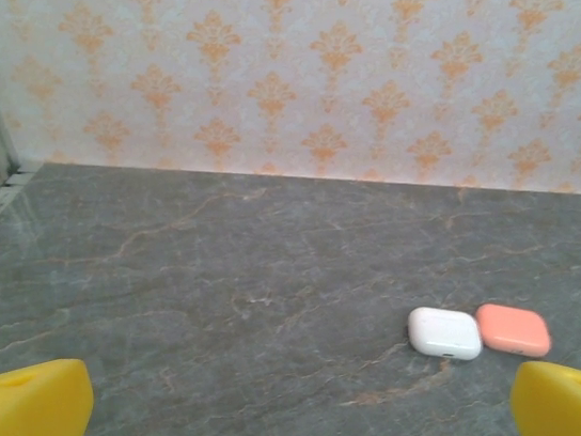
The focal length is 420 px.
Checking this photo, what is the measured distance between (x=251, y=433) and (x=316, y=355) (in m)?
0.082

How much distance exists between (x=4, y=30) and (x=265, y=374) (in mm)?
477

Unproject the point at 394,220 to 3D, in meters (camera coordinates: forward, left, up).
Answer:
(0.498, -0.124, -0.003)

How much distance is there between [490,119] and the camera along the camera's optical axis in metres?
0.540

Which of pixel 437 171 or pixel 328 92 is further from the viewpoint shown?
pixel 437 171

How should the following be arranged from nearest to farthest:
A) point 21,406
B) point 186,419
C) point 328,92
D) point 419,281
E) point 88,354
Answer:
point 21,406, point 186,419, point 88,354, point 419,281, point 328,92

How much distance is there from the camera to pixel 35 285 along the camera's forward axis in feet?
1.264

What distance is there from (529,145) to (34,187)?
2.086 feet

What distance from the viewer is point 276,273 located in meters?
0.417

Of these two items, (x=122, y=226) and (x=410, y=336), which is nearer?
(x=410, y=336)

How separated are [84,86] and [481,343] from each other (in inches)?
20.42

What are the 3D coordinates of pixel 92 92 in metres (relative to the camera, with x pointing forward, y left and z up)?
(0.522, 0.245, 0.155)

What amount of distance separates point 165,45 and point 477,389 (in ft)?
1.558

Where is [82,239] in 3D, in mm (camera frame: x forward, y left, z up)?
(438, 216, -23)

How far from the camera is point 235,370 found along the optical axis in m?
0.329

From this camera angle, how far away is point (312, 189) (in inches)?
21.23

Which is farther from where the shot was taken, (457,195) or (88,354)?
(457,195)

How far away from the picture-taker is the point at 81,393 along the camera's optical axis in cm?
9.5

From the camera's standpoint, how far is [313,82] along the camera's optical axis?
513mm

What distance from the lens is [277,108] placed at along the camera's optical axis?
0.533 metres

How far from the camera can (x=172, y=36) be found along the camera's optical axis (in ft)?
1.585

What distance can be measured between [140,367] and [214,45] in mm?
356

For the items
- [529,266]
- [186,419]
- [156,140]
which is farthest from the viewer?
[156,140]
